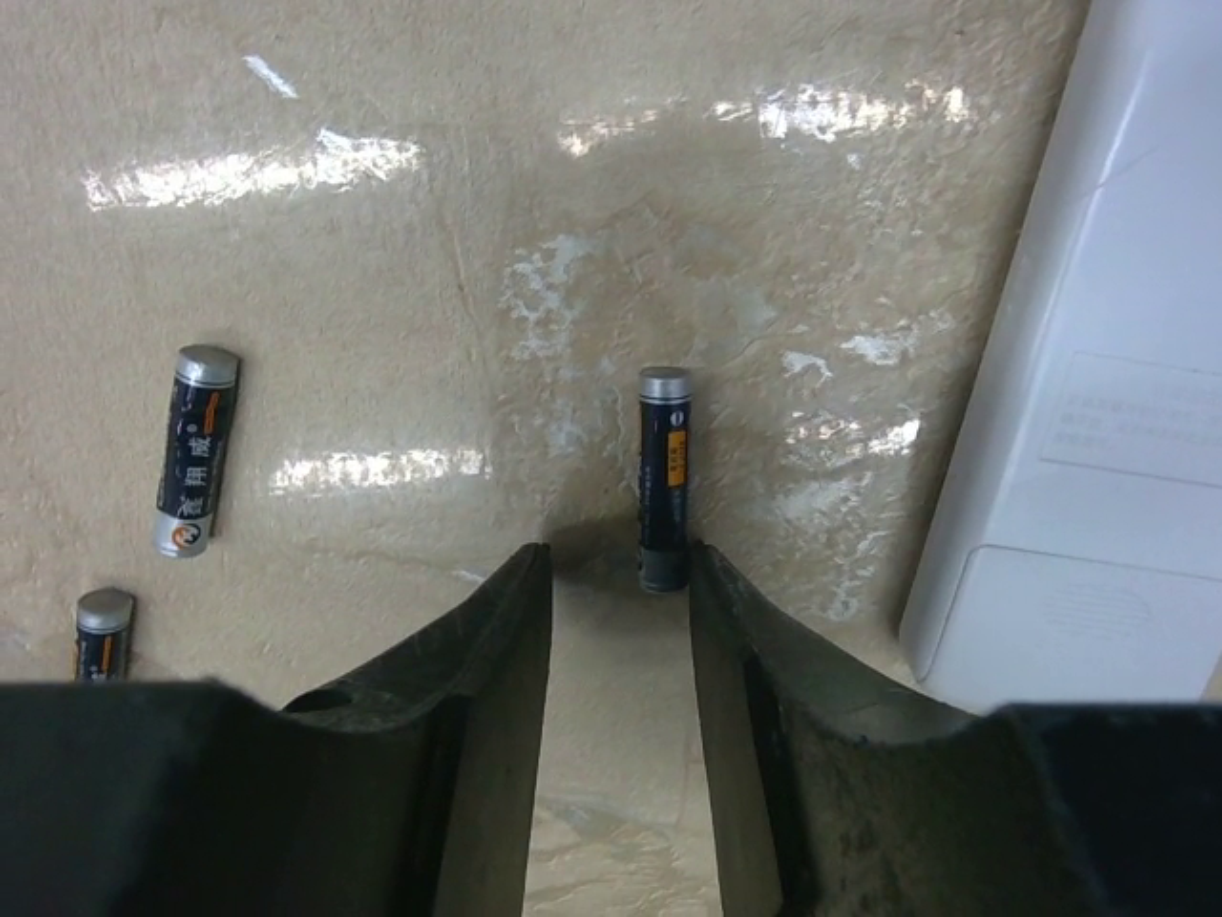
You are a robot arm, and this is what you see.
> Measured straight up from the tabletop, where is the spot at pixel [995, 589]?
17 millimeters
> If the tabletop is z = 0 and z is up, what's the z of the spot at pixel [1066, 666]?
17 millimeters
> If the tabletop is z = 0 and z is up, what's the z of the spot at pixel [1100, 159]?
16 millimeters
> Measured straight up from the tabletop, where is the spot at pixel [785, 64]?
0 millimeters
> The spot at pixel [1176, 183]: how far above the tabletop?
17 millimeters
